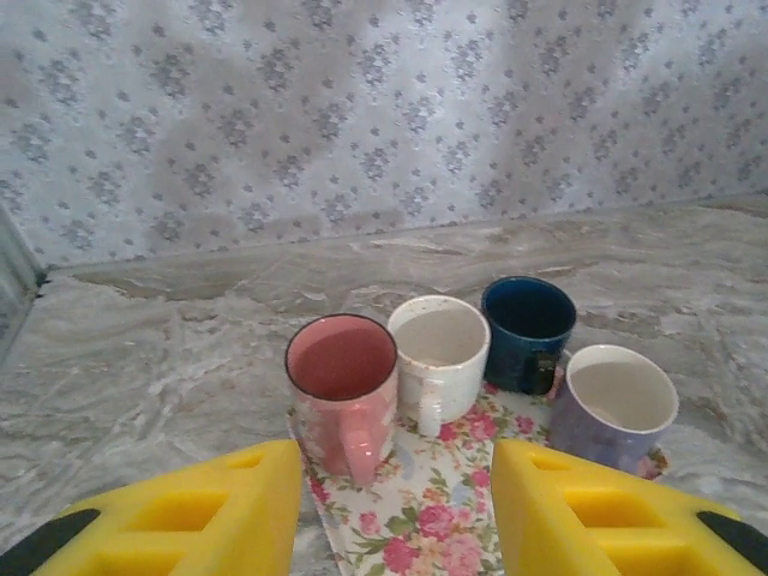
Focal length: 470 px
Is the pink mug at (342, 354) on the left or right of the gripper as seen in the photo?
left
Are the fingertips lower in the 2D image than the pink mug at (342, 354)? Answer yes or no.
yes
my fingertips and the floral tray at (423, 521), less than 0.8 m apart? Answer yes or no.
yes
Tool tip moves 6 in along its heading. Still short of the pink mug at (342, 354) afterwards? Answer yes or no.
yes
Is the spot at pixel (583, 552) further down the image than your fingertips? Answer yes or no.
yes
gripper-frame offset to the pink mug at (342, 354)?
left by 0.045 m, down by 0.152 m, forward by 0.269 m
